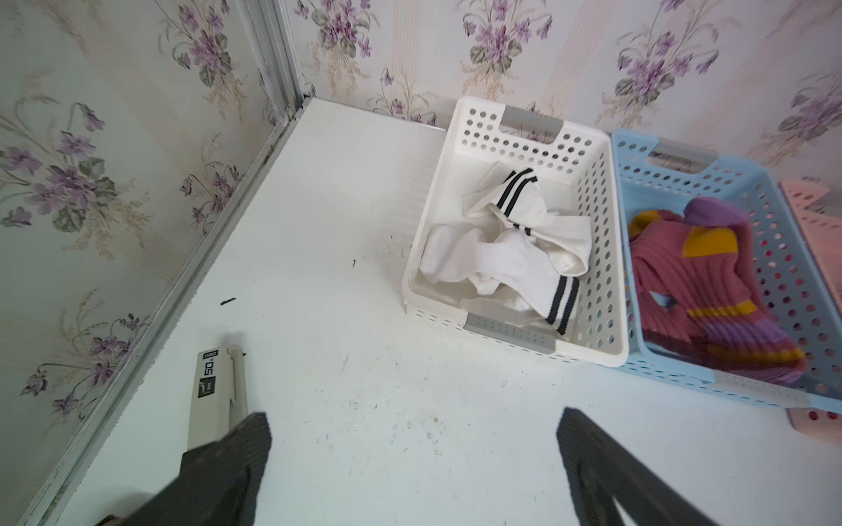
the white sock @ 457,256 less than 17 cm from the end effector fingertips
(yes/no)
No
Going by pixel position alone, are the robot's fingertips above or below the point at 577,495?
Above
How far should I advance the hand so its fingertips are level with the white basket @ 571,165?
38.1 cm
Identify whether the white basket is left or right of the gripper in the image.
Right
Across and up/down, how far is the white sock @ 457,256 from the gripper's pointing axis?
5.0 cm to the right, then 6.8 cm down
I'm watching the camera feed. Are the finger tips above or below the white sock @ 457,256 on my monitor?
Below
